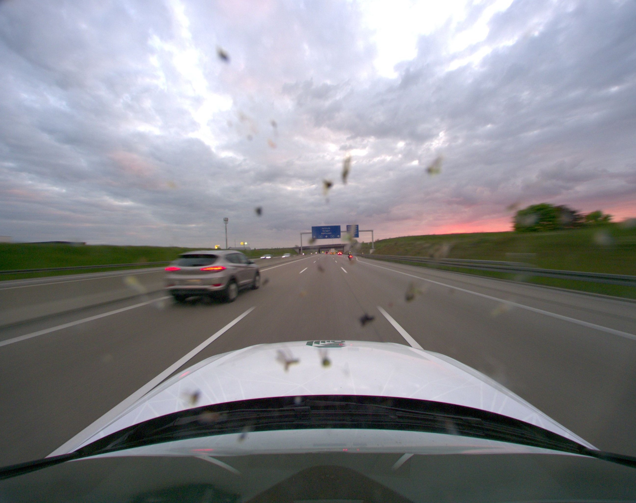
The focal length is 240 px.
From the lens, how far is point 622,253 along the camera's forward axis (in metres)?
10.7

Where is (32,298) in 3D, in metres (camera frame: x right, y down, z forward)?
(-6.91, 1.13, 5.67)

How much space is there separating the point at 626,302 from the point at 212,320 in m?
11.2

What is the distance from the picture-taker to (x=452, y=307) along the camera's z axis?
6317mm

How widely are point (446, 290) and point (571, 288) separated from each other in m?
4.60

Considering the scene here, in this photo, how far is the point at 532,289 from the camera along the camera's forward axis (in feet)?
29.2

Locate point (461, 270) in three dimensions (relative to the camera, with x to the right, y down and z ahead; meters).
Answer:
(9.61, 1.36, 16.41)

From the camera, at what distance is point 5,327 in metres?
5.02

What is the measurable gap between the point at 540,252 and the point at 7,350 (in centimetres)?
2202

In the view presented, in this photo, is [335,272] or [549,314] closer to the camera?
[549,314]

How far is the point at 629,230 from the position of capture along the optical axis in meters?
12.1

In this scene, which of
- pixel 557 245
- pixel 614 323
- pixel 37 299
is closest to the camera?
pixel 614 323

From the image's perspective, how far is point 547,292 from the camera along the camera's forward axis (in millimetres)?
8276

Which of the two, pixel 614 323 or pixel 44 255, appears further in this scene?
pixel 44 255

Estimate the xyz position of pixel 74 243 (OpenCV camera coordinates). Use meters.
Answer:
(-34.15, -0.91, 32.73)

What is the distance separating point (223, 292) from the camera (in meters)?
6.87

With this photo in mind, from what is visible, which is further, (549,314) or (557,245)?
(557,245)

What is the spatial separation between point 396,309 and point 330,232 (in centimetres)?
6887

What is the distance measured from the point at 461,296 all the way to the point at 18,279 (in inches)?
1250

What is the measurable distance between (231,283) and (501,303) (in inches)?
312

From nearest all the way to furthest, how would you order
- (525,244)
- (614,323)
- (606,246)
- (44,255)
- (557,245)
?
(614,323), (606,246), (557,245), (525,244), (44,255)

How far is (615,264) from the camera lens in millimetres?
10330

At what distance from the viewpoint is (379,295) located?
8.13 m
